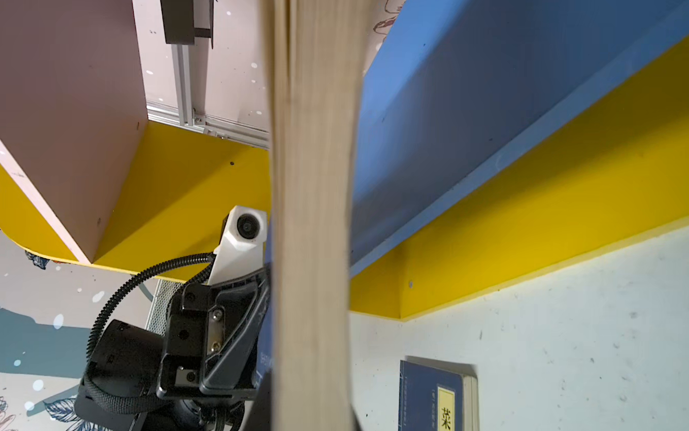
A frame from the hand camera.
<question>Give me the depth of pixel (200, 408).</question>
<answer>It's 27.2 cm away.</answer>
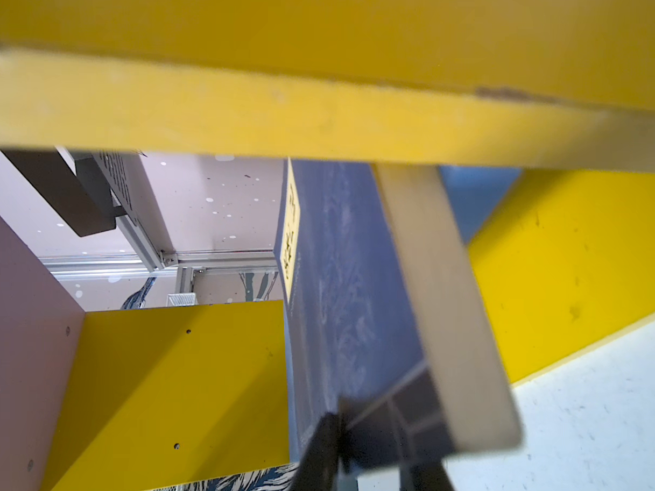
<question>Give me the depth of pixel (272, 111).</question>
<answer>It's 4.3 cm away.</answer>
